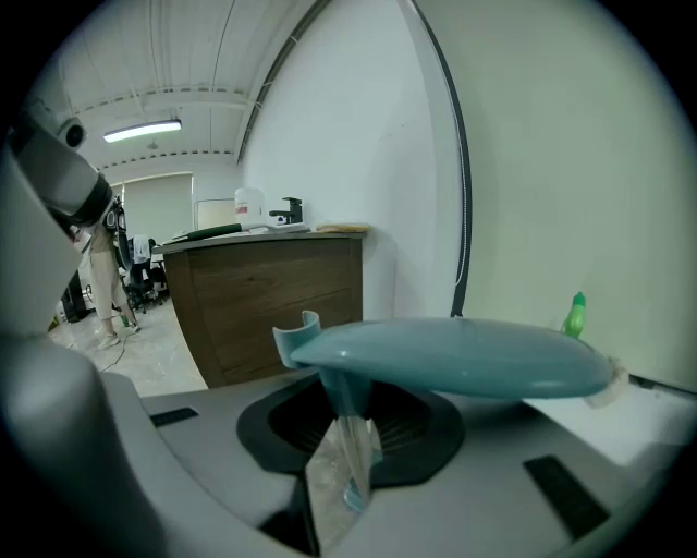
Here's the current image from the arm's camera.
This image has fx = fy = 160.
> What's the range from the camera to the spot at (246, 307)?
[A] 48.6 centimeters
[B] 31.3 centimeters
B
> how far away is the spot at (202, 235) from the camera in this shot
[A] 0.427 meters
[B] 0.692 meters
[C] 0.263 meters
C
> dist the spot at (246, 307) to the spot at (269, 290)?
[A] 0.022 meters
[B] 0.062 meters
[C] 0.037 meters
B
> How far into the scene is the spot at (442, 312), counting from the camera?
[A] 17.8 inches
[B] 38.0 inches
A
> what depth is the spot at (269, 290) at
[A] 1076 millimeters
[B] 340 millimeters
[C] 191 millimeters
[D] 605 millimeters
B
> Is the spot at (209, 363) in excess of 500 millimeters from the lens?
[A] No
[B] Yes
A
